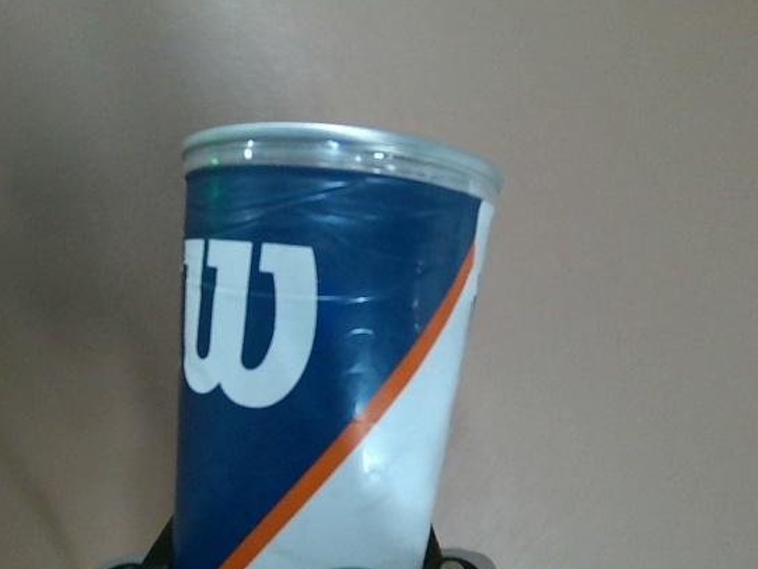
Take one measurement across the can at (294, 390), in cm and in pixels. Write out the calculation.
True size ≈ 5.0 cm
Endpoints: (181, 388), (453, 395)
Size in the image = √((453 - 181)² + (395 - 388)²) = 272 px
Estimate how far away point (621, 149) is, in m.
0.237
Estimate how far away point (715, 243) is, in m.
0.238
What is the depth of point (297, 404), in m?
0.088
